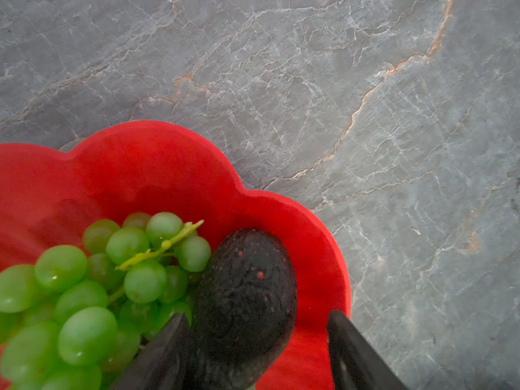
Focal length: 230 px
Operator: Ignoring left-right and up-down, how far ahead of the fingers along the gripper's pointing direction is the red flower-shaped fruit bowl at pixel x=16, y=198, in inches? Format: JSON
Robot: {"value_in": 1.8}
Operator: Do I correct left or right to get aligned with the red flower-shaped fruit bowl? Format: JSON
Robot: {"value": "left"}
Operator: What's the camera's distance to the avocado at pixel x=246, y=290, in inches? Format: JSON
Robot: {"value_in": 3.4}
Operator: In the gripper frame, what is the left/right and up/down move toward the avocado, in inches? Format: JSON Count right and up as positive.
Robot: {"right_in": 0.0, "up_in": 0.8}
